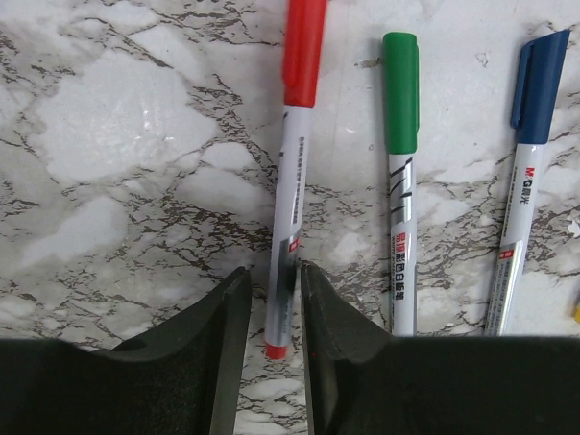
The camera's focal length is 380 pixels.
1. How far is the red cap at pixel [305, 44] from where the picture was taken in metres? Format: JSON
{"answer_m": 0.12}
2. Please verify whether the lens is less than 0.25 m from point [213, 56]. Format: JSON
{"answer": true}
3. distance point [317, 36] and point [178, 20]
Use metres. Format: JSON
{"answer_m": 0.05}
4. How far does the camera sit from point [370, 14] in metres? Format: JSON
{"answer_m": 0.14}
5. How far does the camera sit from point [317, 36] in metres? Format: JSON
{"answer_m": 0.12}
